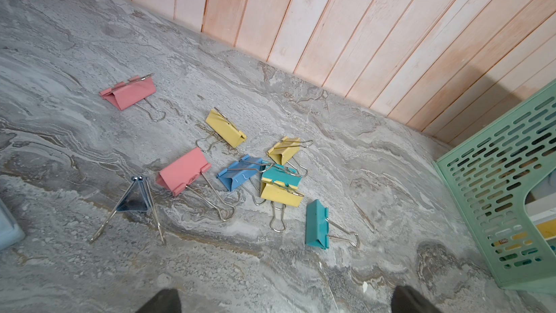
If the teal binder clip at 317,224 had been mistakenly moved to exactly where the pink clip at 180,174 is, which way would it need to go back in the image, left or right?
Right.
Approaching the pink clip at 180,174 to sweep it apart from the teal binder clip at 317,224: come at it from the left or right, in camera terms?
Right.
